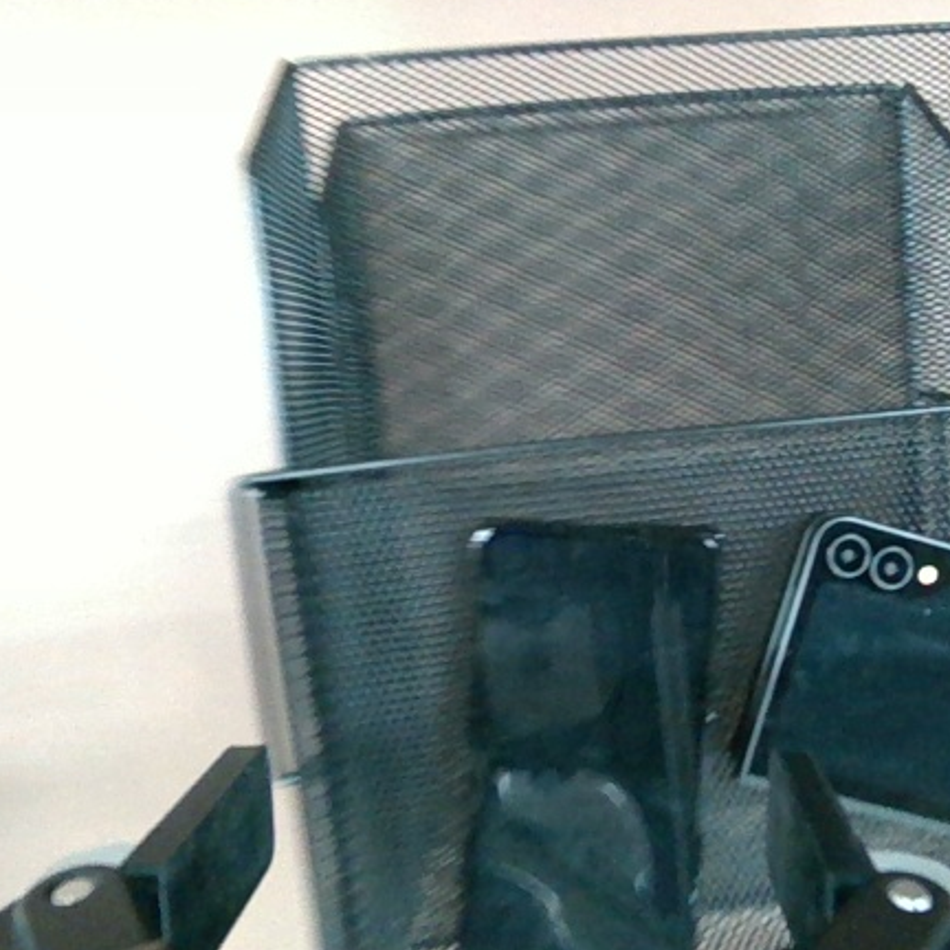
Which direction, left or right as seen by the camera, moves the long slim black phone seen at (590, 702) horizontally farther from the small squarish black phone seen at (900, 669)? Return JSON.
Answer:
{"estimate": "left"}
If the gripper were lined up over the small squarish black phone seen at (900, 669) but meant to reach the long slim black phone seen at (590, 702), which way should it shift in the image, right or left? Return JSON.
Answer:
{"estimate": "left"}
